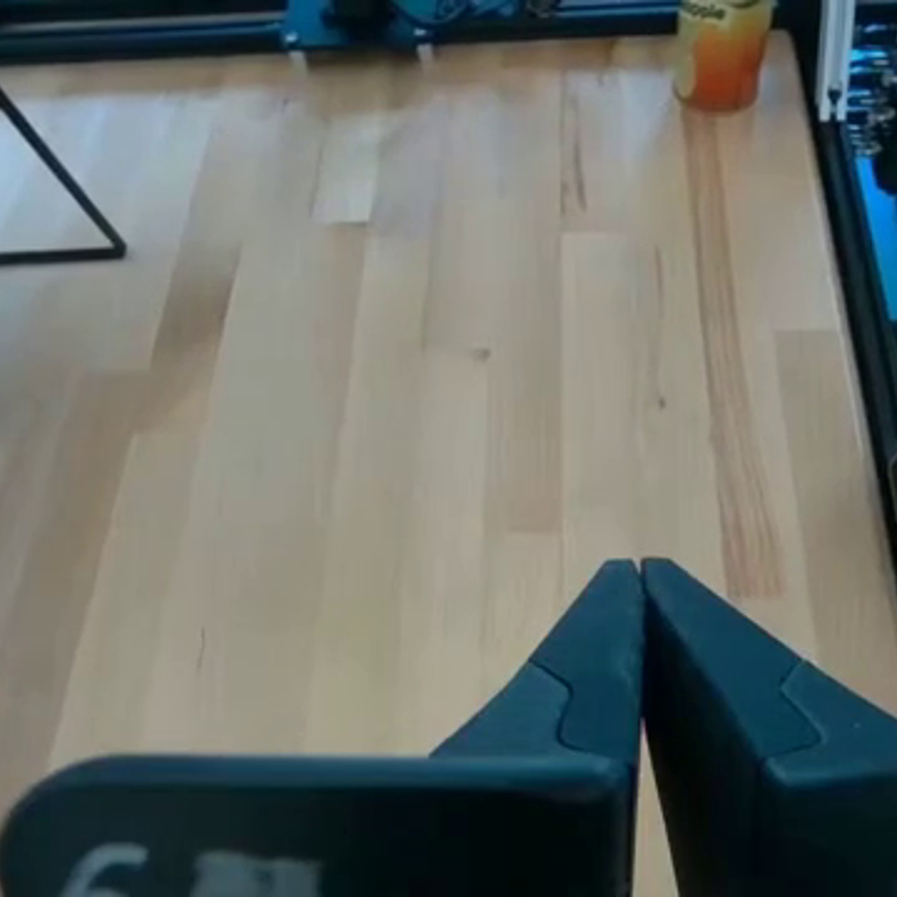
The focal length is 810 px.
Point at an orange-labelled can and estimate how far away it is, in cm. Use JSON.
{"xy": [723, 53], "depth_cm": 58.0}
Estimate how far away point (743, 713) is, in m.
0.07
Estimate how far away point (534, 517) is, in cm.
49.1
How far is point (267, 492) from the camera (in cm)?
50.6
